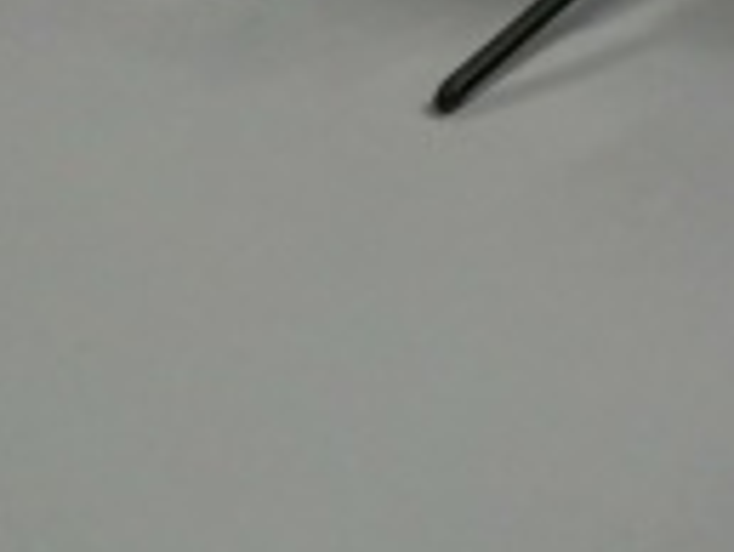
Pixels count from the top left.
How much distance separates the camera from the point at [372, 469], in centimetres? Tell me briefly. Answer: Along the camera's viewing axis, the point at [372, 469] is 22.2 centimetres out.
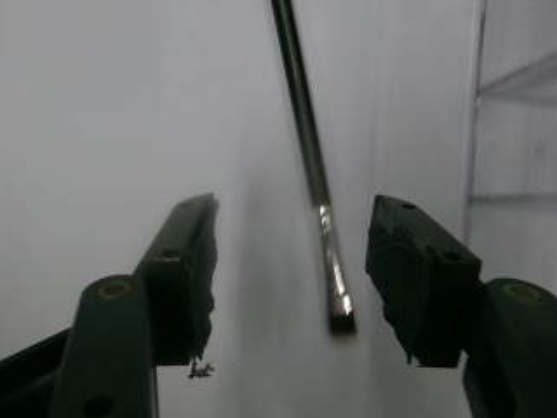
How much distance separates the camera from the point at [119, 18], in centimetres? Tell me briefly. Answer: Along the camera's viewing axis, the point at [119, 18] is 13.6 centimetres out.
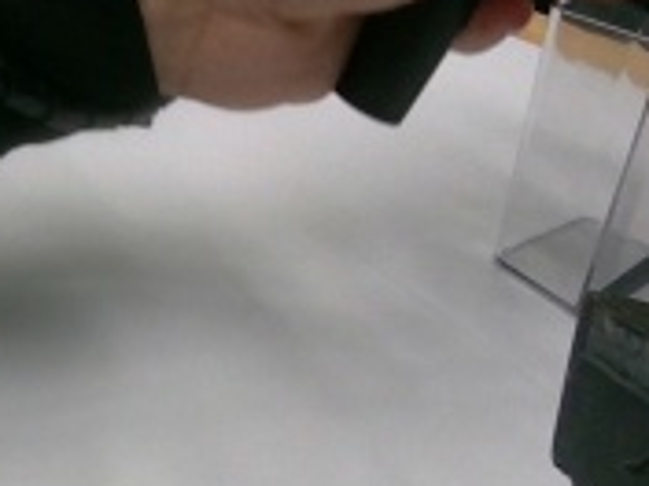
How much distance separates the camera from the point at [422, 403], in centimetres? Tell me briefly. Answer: Along the camera's viewing axis, the point at [422, 403] is 26.7 centimetres out.
